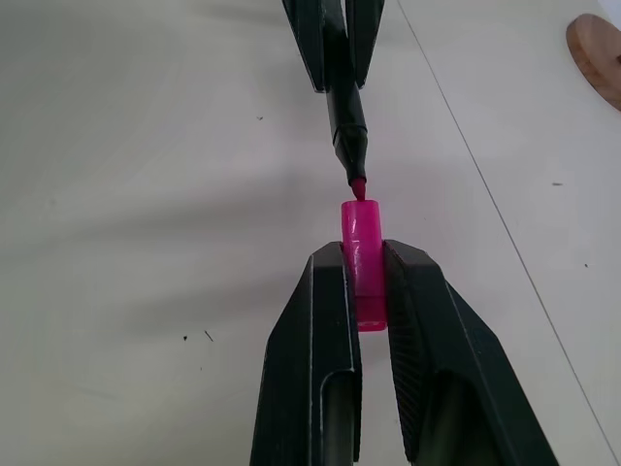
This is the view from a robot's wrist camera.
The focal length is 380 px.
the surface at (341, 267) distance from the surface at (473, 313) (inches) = 1
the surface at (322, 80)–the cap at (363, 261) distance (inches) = 3
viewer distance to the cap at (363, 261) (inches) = 4
